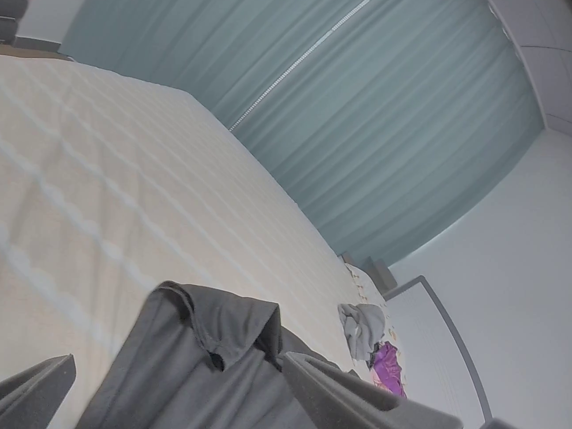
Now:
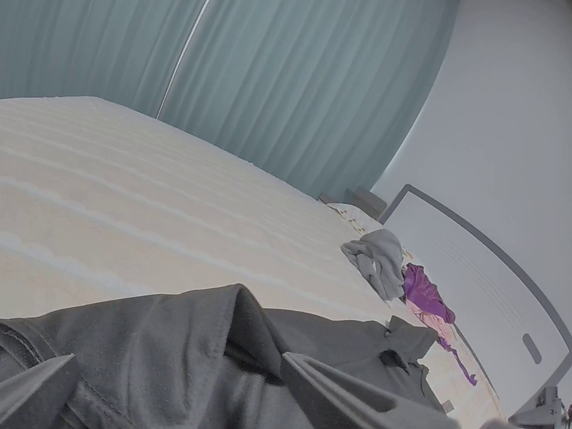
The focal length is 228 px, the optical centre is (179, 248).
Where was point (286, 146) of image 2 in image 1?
[331, 198]
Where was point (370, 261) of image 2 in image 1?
[355, 325]
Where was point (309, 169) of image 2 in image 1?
[343, 226]
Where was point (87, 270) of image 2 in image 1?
[199, 266]
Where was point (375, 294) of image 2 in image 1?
[347, 350]
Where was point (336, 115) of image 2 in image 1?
[386, 190]
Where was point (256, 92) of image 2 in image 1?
[325, 142]
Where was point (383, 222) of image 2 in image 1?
[387, 299]
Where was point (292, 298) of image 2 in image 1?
[290, 323]
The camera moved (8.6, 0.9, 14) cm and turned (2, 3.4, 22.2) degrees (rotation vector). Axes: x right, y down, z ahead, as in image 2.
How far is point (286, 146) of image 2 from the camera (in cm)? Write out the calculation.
Match in image 1: (331, 198)
Lens distortion: too large to triangulate
Depth ≈ 137.1 cm
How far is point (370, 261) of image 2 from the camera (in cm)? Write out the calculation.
Match in image 1: (355, 325)
Lens distortion: too large to triangulate
Depth ≈ 46.9 cm
